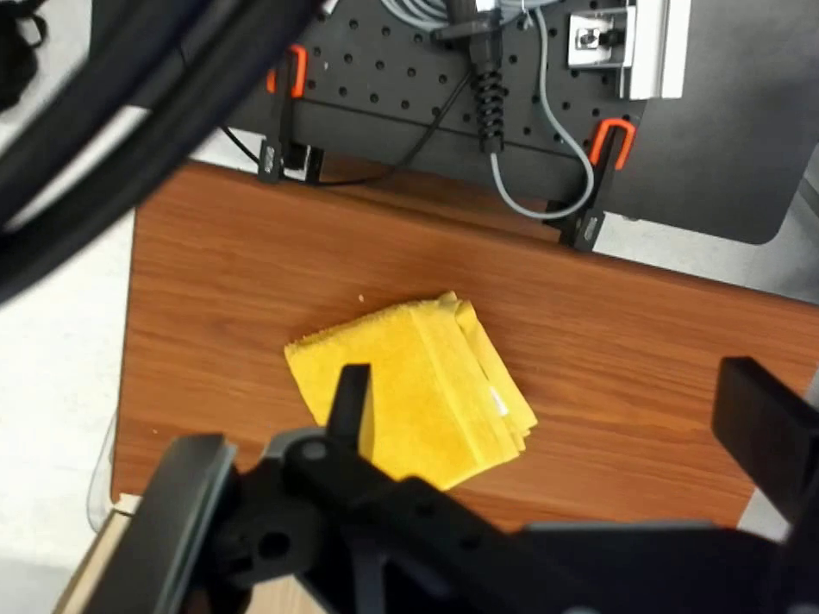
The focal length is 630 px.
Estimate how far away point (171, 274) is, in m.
0.529
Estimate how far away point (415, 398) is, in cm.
53.1
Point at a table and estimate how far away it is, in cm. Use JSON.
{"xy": [617, 346], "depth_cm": 55.2}
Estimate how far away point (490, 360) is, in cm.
51.4
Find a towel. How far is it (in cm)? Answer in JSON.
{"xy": [419, 388], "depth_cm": 52.8}
